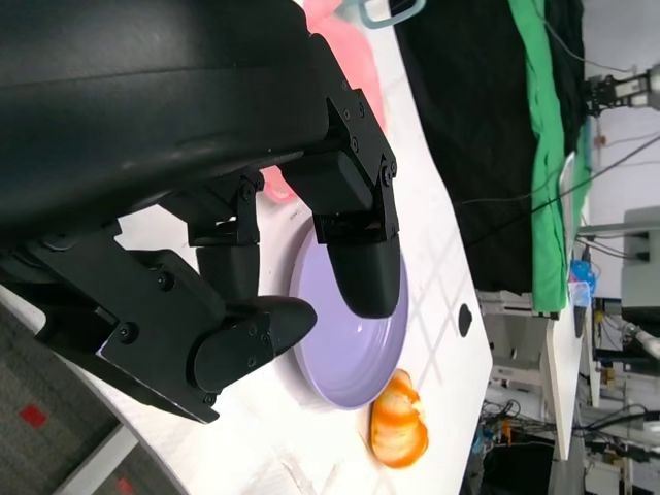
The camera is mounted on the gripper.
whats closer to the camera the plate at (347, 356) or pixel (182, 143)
pixel (182, 143)

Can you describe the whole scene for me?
A black robotic gripper reaches in over a white table holding a round purple dish and an orange and white object. Pink items sit near the far side of the table, with black and green cloth hanging beyond it. The background looks like a cluttered workspace with cables and equipment.

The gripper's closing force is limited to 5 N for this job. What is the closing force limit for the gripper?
The closing force limit is 5 N.

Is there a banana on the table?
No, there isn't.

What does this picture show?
It shows a black gripper above a white tabletop with a few colourful objects on it, in what looks like a lab or workshop.

